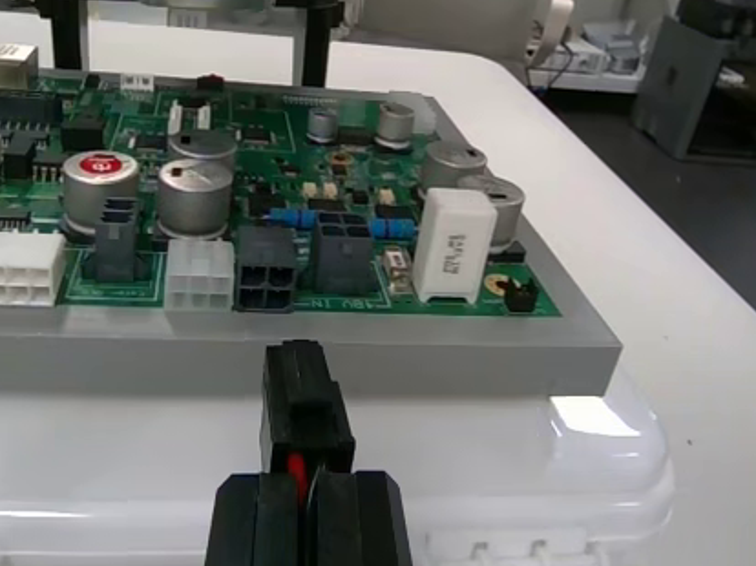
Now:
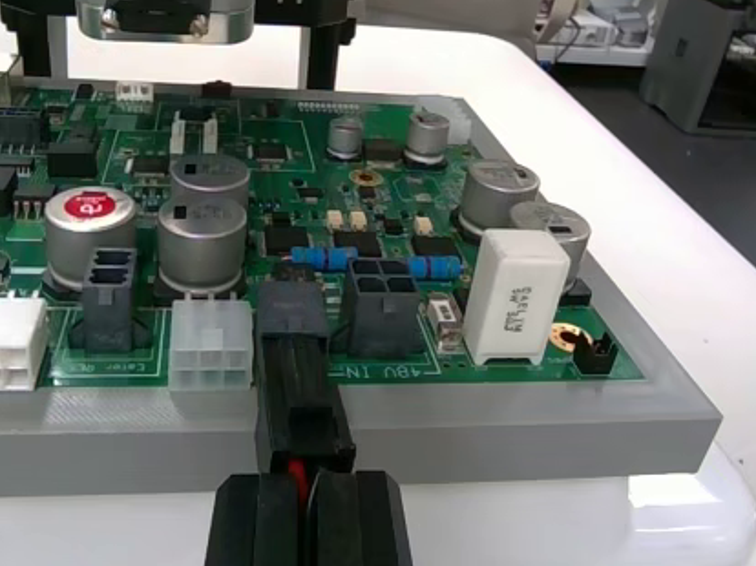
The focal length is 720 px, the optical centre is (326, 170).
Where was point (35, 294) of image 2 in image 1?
[55, 232]
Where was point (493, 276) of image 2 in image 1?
[433, 225]
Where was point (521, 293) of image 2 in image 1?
[457, 239]
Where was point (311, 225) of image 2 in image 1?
[289, 194]
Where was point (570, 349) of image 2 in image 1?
[502, 293]
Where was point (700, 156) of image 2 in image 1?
[689, 182]
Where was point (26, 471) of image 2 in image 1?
[46, 368]
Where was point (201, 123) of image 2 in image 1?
[196, 109]
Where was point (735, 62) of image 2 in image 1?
[724, 91]
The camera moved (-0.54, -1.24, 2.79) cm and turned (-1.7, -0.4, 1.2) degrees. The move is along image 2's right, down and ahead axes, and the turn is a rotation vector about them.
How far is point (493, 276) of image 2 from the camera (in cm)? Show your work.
Match in image 1: (433, 225)
Lens distortion: small
Without the rotation = (433, 225) rotated by (1.7, 0.4, -1.2) degrees = (439, 201)
Shift in y = 201 - 276 = -75 px
Pixels from centre = 201 - 170 = 31 px
Depth = (focal length * move down - pixels from centre * move ahead) / shift = (720 * (-1.24) - 31 * 2.79) / (-75) = (-892.8 - 86.49) / (-75) = -979.29 / (-75) = 13.1 cm
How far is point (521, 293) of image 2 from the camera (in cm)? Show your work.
Match in image 1: (457, 239)
Lens distortion: small
Without the rotation = (457, 239) rotated by (1.7, 0.4, -1.2) degrees = (463, 215)
Shift in y = 215 - 293 = -78 px
Pixels from centre = 215 - 170 = 45 px
Depth = (focal length * move down - pixels from centre * move ahead) / shift = (720 * (-1.24) - 45 * 2.79) / (-78) = (-892.8 - 125.55) / (-78) = -1018.35 / (-78) = 13.1 cm
